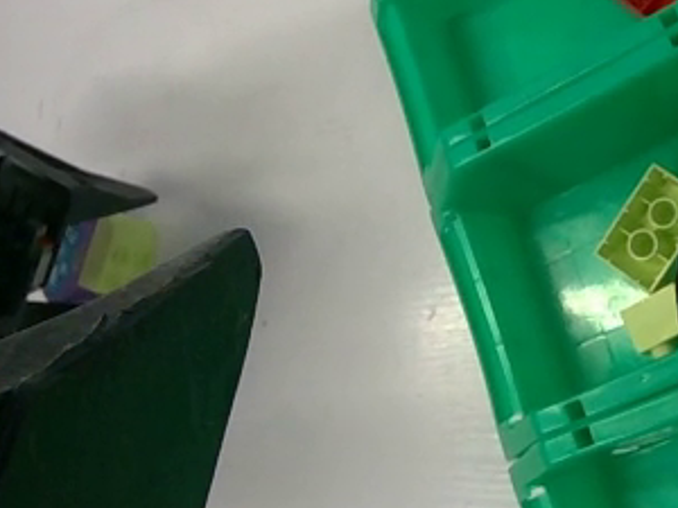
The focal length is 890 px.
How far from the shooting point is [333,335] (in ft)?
1.592

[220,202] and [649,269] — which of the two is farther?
[220,202]

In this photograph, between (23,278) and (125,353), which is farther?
(23,278)

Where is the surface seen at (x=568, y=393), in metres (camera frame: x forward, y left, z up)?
(0.387, -0.100, -0.061)

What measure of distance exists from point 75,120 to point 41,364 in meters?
0.583

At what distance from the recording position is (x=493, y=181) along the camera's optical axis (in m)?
0.376

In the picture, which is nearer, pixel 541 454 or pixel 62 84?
pixel 541 454

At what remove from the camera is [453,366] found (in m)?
0.437

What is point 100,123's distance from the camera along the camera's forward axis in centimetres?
63.3

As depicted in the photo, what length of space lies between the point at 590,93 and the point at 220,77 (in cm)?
30.0

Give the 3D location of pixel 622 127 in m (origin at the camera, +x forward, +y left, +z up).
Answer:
(0.354, -0.117, 0.052)

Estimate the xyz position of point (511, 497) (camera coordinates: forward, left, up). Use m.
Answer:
(0.409, -0.079, -0.110)

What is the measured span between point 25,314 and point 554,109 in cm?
31.2

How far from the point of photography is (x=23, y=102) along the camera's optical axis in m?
0.691

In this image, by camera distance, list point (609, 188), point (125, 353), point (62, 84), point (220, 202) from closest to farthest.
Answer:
point (125, 353) < point (609, 188) < point (220, 202) < point (62, 84)

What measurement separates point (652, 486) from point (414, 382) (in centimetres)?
12.9

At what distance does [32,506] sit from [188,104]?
20.07 inches

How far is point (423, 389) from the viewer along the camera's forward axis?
0.446m

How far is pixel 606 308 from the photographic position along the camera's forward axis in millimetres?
389

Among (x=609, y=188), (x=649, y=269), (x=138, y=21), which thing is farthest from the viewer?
(x=138, y=21)

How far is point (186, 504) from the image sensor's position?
0.422 ft

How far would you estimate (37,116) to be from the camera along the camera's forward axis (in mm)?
678

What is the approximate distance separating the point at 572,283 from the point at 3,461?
13.52 inches
